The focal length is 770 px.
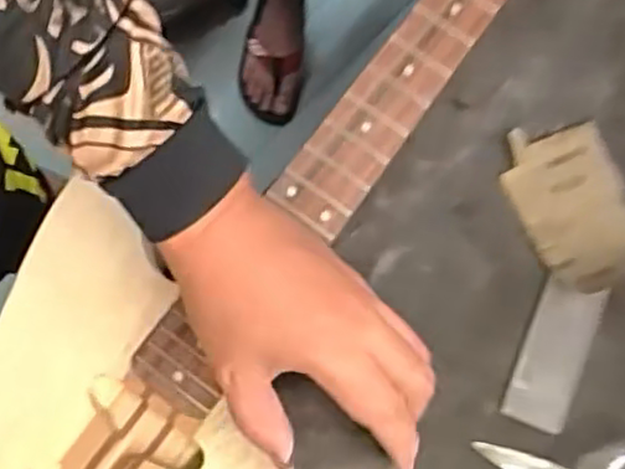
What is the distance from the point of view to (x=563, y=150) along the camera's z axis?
0.541 metres

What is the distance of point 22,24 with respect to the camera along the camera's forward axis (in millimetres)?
329

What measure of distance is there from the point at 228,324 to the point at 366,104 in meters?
0.194

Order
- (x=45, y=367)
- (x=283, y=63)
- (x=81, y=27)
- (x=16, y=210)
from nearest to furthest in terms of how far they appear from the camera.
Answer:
(x=81, y=27) < (x=45, y=367) < (x=16, y=210) < (x=283, y=63)

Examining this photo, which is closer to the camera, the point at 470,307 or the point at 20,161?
the point at 470,307

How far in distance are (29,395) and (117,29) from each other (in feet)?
0.817

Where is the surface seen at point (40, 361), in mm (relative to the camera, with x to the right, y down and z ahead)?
(-172, 80, 481)

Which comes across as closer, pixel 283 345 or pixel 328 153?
pixel 283 345

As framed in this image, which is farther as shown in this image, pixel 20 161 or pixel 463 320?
pixel 20 161

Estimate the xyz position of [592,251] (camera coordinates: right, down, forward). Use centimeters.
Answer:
(18.7, 1.1, 52.5)

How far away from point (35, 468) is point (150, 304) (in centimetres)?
12.1

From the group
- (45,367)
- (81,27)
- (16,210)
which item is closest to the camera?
(81,27)

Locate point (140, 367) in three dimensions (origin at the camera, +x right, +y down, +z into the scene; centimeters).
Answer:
(-10.6, 8.2, 47.2)

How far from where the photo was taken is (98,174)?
370 mm

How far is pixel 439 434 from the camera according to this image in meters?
0.506

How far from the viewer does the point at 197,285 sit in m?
0.390

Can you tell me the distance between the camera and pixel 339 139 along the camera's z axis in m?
0.503

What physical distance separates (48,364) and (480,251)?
0.294 meters

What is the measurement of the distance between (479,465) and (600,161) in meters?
0.223

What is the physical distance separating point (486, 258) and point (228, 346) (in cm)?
21.7

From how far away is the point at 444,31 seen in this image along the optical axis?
0.519 metres

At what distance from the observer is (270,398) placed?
40.7cm

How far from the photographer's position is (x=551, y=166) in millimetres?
539
